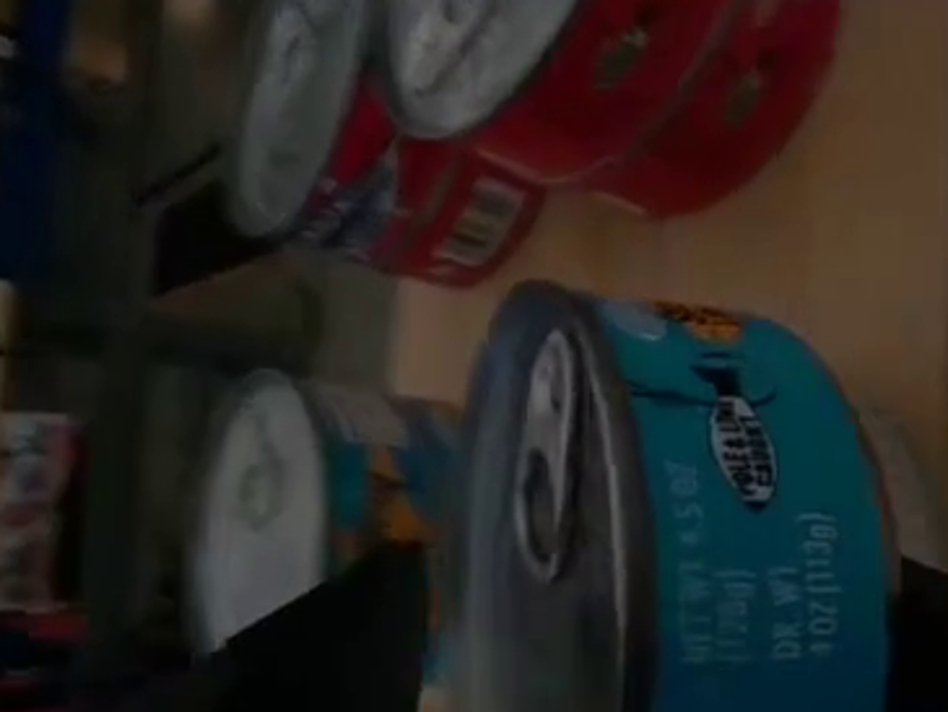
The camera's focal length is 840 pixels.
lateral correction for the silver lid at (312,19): left
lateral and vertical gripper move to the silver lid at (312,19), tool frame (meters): 0.08 left and 0.08 up
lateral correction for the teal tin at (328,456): left
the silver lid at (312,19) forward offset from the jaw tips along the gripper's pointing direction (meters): 0.14
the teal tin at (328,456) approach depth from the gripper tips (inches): 3
